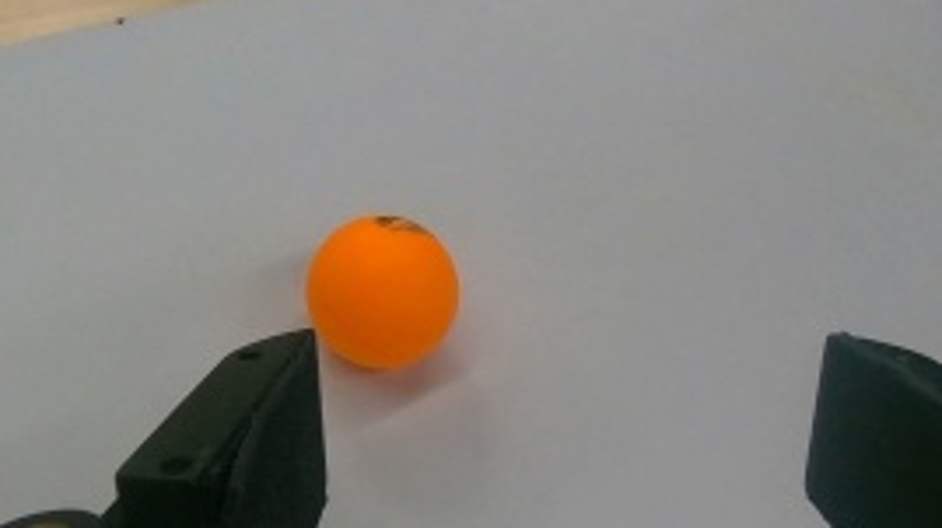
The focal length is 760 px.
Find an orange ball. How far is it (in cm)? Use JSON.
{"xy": [383, 277], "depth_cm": 18.7}
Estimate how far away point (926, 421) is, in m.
0.083
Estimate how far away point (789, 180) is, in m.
0.298
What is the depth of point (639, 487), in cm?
20.9
